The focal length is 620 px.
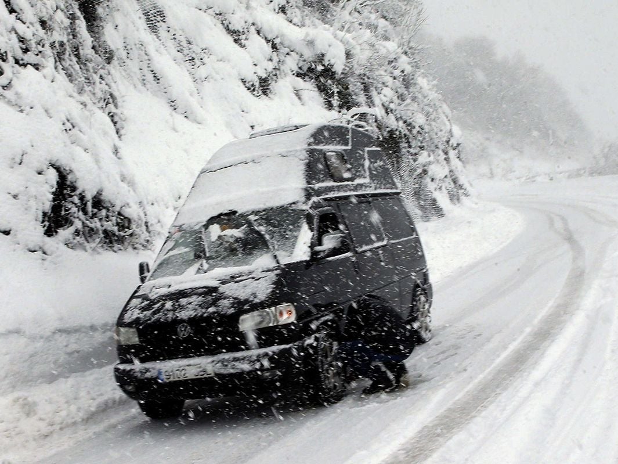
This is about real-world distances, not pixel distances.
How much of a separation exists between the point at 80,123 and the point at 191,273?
4.61 metres

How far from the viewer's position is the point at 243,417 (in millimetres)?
5460

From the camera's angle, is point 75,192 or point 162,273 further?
point 75,192

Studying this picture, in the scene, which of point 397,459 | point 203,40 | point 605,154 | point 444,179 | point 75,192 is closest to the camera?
point 397,459

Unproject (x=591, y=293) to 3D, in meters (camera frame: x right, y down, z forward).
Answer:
(4.00, 0.87, 8.84)

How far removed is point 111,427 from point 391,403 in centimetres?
255

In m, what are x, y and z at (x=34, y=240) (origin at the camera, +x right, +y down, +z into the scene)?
(-3.29, 0.10, 7.50)

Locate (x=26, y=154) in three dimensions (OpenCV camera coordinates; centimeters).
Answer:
(-353, -97, 781)

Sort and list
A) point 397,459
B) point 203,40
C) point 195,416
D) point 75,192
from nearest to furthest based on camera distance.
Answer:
point 397,459 < point 195,416 < point 75,192 < point 203,40

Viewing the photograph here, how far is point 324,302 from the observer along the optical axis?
544 cm

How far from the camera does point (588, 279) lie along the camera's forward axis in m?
9.95

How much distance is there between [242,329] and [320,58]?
1561 centimetres

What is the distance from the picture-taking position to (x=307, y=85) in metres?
18.8

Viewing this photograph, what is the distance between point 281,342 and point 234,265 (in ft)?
3.23

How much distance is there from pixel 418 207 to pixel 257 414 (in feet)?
59.4

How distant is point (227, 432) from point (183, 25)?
1337 cm

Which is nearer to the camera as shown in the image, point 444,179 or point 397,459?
point 397,459

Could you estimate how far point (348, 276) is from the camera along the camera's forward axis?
5.92 m

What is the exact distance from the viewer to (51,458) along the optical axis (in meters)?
4.94

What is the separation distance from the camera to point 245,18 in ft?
58.2

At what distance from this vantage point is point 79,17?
1083 centimetres

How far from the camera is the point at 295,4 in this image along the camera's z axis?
21.2m

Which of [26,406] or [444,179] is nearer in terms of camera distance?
[26,406]
